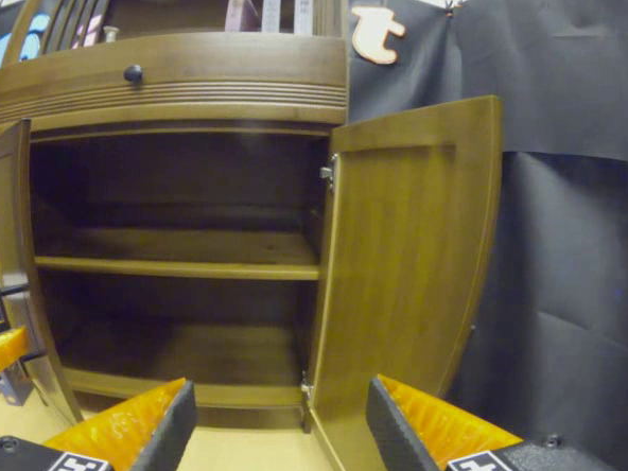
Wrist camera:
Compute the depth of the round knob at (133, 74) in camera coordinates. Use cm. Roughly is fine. Roughly 35 cm from the viewpoint.
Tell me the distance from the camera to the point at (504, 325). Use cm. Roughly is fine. It's about 84 cm away.
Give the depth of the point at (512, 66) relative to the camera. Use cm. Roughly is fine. About 75 cm from the camera.
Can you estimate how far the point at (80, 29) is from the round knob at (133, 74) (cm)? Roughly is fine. It's about 44 cm.
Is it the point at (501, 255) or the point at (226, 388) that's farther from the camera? The point at (501, 255) sits farther back.
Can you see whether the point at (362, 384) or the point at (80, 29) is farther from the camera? That's the point at (80, 29).
